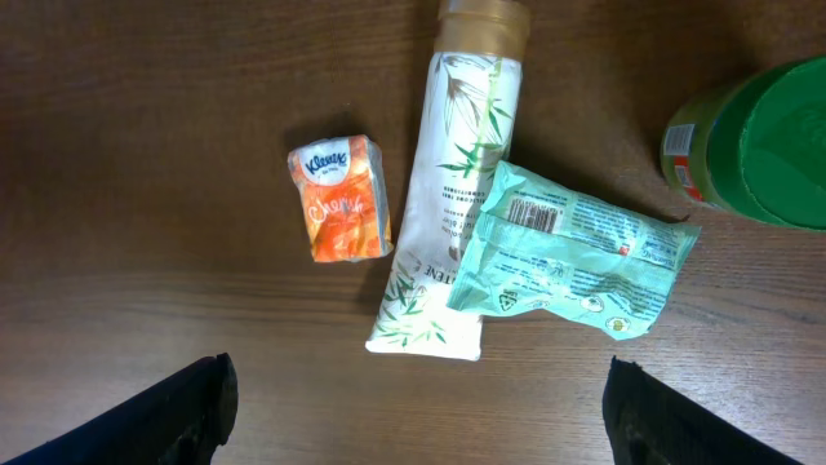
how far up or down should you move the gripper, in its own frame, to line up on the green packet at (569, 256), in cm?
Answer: down by 3
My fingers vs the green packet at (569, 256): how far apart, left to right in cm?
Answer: right by 8
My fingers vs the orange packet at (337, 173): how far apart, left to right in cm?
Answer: left by 4
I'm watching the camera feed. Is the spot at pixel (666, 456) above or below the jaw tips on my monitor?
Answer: below
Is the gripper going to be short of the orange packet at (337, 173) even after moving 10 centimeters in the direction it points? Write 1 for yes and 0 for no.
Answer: 1
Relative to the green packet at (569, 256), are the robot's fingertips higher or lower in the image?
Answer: lower
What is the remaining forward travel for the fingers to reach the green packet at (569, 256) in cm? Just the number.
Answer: 12
